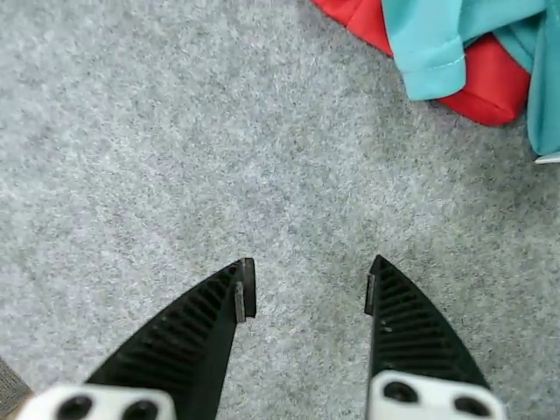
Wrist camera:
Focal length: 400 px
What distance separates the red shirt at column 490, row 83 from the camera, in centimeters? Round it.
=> 15 centimeters
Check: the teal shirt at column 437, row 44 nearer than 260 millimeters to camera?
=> yes
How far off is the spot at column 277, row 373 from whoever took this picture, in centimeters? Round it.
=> 19 centimeters
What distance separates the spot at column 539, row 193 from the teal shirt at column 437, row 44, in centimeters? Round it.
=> 10 centimeters
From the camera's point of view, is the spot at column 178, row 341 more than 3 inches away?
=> yes
